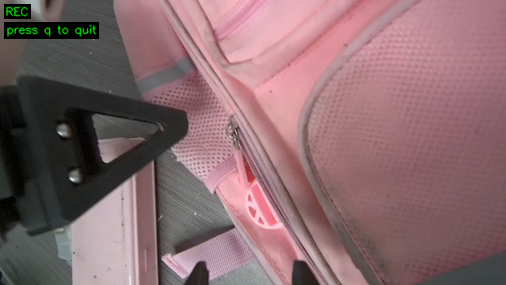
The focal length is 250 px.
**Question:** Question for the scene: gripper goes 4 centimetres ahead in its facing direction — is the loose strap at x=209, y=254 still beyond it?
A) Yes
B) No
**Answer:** A)

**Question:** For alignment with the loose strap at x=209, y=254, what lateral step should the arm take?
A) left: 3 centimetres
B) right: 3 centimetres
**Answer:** A)

